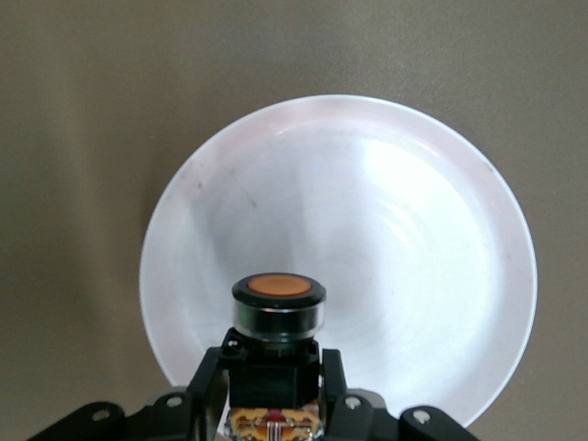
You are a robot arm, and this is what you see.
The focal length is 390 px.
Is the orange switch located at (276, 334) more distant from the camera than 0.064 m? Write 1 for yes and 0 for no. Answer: 1
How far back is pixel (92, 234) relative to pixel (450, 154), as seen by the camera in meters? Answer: 0.031 m.
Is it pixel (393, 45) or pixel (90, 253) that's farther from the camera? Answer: Pixel (90, 253).
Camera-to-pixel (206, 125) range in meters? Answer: 0.190 m.
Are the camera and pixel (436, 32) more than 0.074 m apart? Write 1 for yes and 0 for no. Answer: 1
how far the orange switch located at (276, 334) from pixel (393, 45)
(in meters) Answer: 0.136 m.
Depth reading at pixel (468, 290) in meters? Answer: 0.186 m.
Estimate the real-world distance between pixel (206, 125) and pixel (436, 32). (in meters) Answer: 0.113 m.
